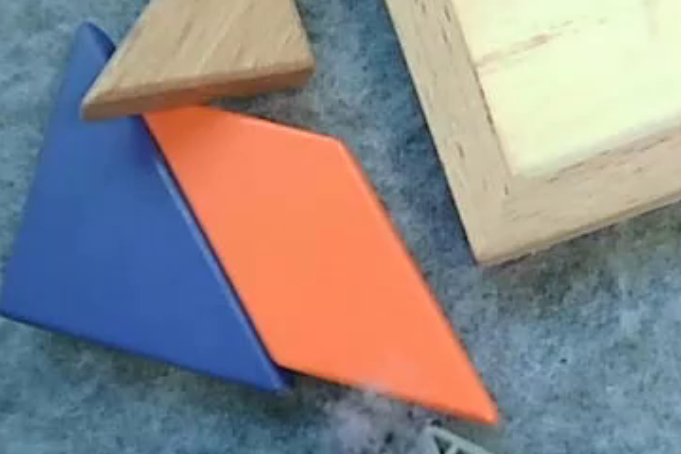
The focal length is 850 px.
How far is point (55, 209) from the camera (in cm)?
13.0
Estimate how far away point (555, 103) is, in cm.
13.2
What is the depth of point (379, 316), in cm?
12.5
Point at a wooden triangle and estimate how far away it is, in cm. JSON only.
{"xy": [222, 33], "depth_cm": 12.6}
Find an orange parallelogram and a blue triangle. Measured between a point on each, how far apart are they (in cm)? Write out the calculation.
Orange parallelogram: pixel (326, 279), depth: about 12.6 cm
Blue triangle: pixel (112, 267), depth: about 12.9 cm
Offset in the image plane: about 3.2 cm
Depth offset = 12.9 - 12.6 = 0.3 cm
Straight-line distance = sqrt(offset in the image plane^2 + depth offset^2) = sqrt(3.2^2 + 0.3^2) = 3.2 cm
